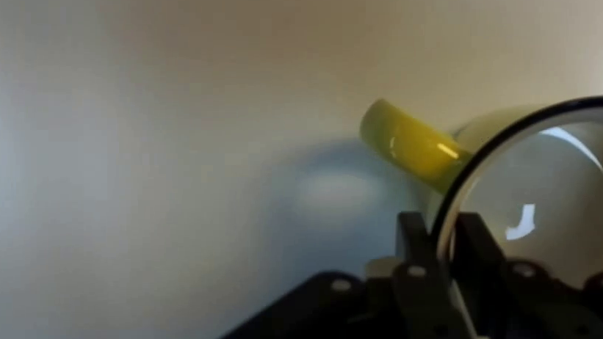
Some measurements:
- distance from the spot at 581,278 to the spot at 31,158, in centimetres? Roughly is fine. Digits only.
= 26
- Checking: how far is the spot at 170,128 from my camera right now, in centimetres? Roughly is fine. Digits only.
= 25
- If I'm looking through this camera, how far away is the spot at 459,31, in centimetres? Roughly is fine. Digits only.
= 22
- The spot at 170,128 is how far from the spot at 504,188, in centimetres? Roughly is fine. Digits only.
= 15
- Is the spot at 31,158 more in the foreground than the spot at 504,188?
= No.
